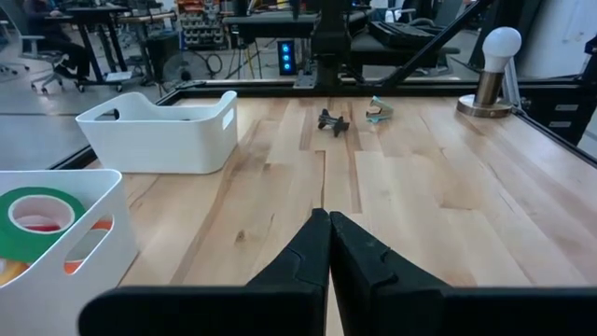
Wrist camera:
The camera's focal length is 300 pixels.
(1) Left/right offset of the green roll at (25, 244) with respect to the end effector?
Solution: 23.7 cm left.
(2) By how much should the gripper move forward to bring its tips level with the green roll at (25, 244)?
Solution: About 11.3 cm.
